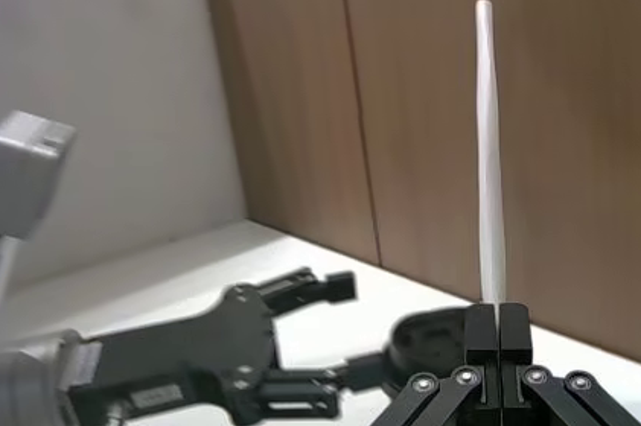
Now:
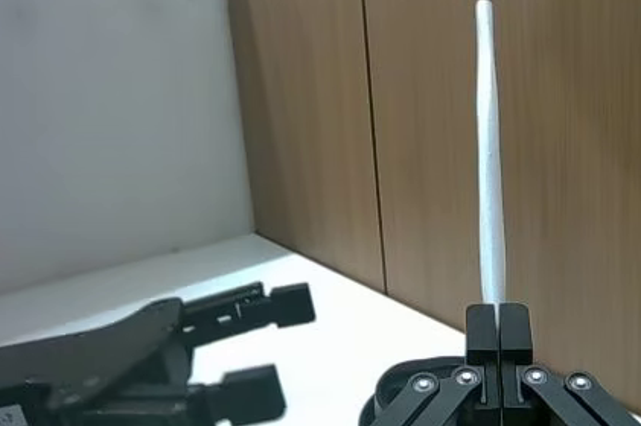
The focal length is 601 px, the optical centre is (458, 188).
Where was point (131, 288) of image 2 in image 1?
[135, 277]
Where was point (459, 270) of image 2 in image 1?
[450, 240]
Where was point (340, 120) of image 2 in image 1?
[327, 106]
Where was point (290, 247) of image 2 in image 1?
[284, 230]
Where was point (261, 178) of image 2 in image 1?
[251, 165]
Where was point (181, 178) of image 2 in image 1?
[174, 170]
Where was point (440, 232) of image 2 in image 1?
[431, 206]
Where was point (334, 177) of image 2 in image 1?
[324, 160]
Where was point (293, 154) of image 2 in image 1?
[282, 140]
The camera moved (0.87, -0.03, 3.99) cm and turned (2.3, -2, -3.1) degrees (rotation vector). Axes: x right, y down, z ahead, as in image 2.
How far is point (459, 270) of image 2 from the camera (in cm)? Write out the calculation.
In image 1: (450, 240)
Lens distortion: small
Without the rotation = (450, 240) rotated by (-2.3, 2, 3.1) degrees = (468, 264)
Shift in x = 468 - 459 = 9 px, too small to triangulate
Depth by eye ≈ 58.1 cm
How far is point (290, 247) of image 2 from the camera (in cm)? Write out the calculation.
In image 1: (284, 230)
Lens distortion: small
Without the rotation = (284, 230) rotated by (-2.3, 2, 3.1) degrees = (303, 245)
Shift in x = 303 - 290 = 13 px
Pixels from centre = 303 - 458 = -155 px
Depth = (focal length · move right - pixels from centre · move ahead) / shift = (601 · 0.87 - (-155) · 3.99) / 13 = (522.87 - (-618.45)) / 13 = 1141.32 / 13 = 87.8 cm
